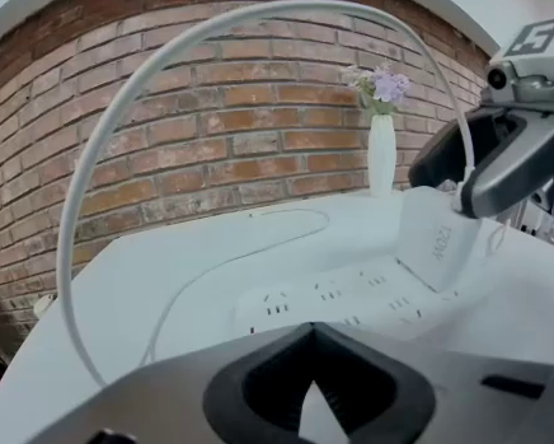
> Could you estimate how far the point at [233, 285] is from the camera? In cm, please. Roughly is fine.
22
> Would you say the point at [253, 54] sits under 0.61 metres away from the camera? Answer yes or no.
yes
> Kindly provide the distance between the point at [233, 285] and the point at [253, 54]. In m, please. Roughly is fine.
0.51
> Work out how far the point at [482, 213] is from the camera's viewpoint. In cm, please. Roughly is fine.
7
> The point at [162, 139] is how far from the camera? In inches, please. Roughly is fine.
16
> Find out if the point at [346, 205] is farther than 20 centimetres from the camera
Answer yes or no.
yes
